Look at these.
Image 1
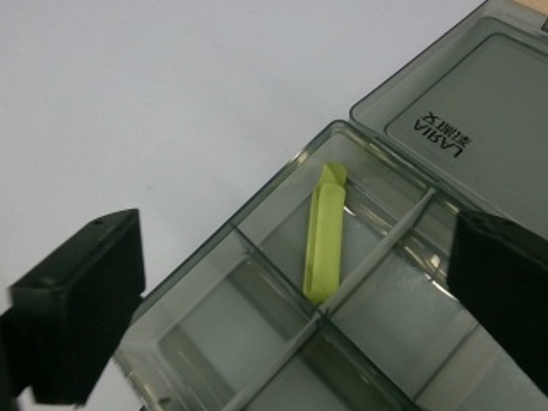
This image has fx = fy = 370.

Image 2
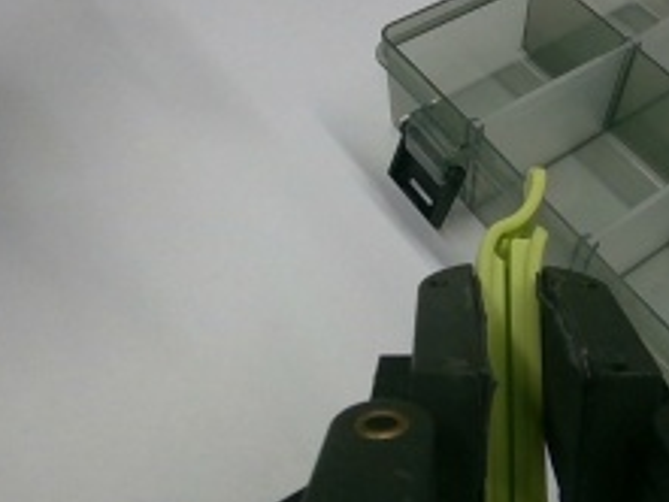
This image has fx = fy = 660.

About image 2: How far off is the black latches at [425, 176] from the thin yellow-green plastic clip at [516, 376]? Looks like 131mm.
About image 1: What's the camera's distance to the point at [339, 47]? It's 229mm away.
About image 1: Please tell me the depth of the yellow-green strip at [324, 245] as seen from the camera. Estimated at 169mm.
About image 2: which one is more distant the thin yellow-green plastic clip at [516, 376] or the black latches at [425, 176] The black latches, it's more distant.
